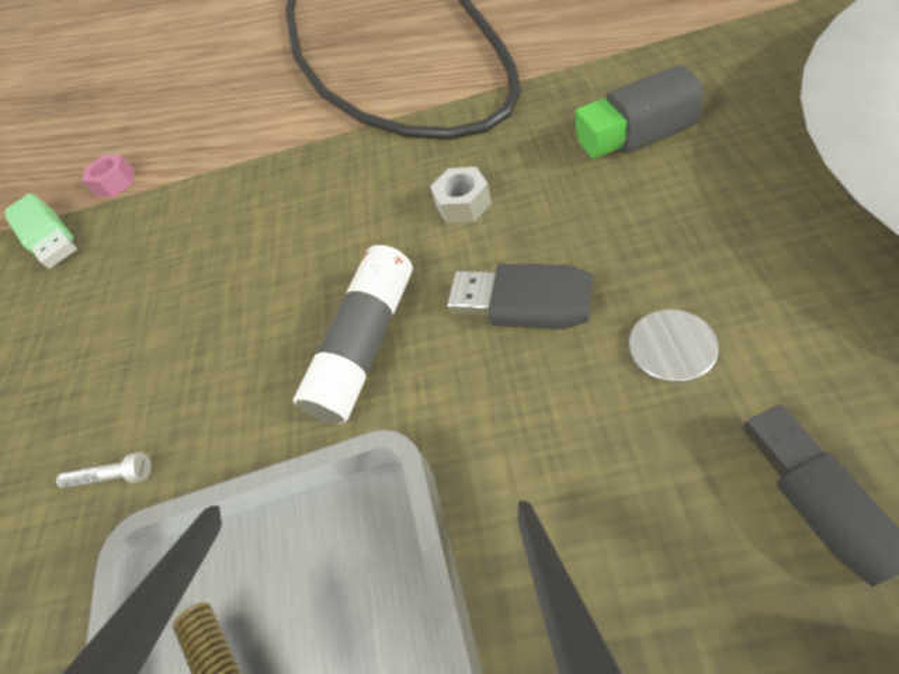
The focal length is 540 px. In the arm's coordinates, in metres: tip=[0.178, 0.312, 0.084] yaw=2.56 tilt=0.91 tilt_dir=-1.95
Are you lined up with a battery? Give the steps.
Battery: at (354, 336)
Going straight down, the gripper lands at: (399, 536)
Offset right in the picture: about -0.010 m
Offset up in the picture: about 0.048 m
Picture right, in the arm's axes = (cos(yaw), sin(yaw)) = (cos(2.56), sin(2.56)) = (-0.836, 0.549)
Picture up, in the arm's axes = (-sin(yaw), cos(yaw)) = (-0.549, -0.836)
Move = offset right * picture right + offset up * picture up = -0.010 * (-0.836, 0.549) + 0.048 * (-0.549, -0.836) = (-0.018, -0.046) m
Target = tip + move = (0.178, 0.312) + (-0.018, -0.046) = (0.160, 0.266) m
Length of the move = sqrt((-0.018)^2 + (-0.046)^2) = 0.049 m
Lined up (within 0.02 m)? 0.049 >= 0.02, so no
